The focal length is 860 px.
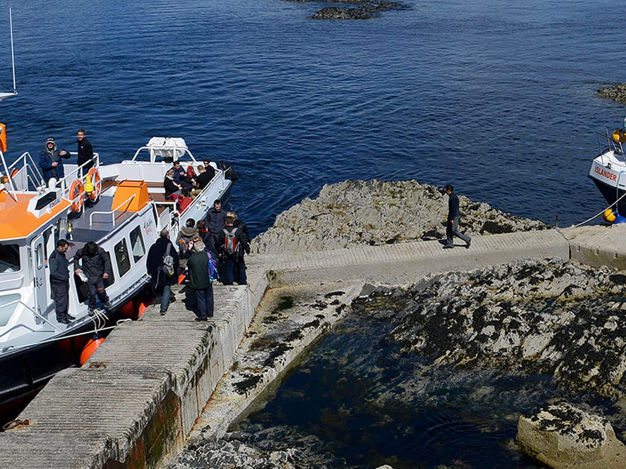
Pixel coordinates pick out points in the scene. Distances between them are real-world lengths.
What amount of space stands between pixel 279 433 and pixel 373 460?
5.63 feet

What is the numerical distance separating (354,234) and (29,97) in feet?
95.6

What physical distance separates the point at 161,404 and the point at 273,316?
16.8 feet

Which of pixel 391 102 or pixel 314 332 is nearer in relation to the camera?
pixel 314 332

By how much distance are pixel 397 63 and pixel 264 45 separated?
11358mm

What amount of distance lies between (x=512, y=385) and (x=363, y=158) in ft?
66.6

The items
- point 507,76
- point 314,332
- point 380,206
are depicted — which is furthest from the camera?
point 507,76

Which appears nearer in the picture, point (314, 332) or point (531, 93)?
point (314, 332)

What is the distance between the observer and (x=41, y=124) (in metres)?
40.5

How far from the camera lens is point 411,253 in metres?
19.0

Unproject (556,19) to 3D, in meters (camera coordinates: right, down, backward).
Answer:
(19.13, -16.92, -66.61)

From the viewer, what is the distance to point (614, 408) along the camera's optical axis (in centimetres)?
1388

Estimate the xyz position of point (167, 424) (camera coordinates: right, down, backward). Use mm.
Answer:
(-2131, 2798, -12911)

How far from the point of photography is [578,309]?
16.3 m

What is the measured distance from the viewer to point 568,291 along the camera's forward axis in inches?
677

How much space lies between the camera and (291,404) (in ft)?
49.0

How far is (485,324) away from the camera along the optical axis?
52.9 feet

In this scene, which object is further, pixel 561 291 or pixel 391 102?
pixel 391 102

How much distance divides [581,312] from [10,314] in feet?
33.4

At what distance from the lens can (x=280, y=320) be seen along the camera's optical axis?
17.4m

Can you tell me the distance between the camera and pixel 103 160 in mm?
34369

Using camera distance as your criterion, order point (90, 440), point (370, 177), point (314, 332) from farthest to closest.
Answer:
point (370, 177)
point (314, 332)
point (90, 440)

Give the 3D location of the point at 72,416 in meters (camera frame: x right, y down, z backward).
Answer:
(-3.32, 2.52, -12.27)
